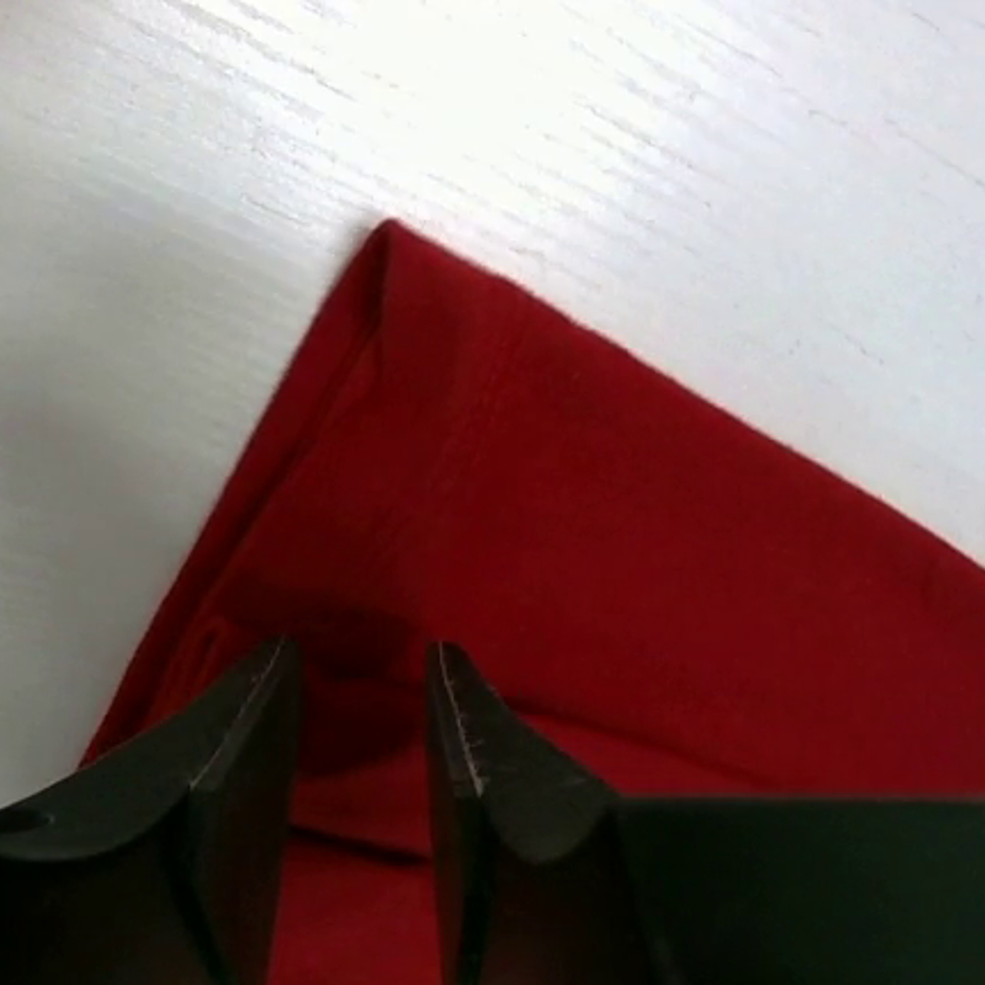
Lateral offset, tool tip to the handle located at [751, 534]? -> No handle visible
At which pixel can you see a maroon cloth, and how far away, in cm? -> [660, 573], 17.5 cm
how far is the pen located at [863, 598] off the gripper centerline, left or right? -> Not visible
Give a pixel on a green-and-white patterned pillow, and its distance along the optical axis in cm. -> Green-and-white patterned pillow not visible
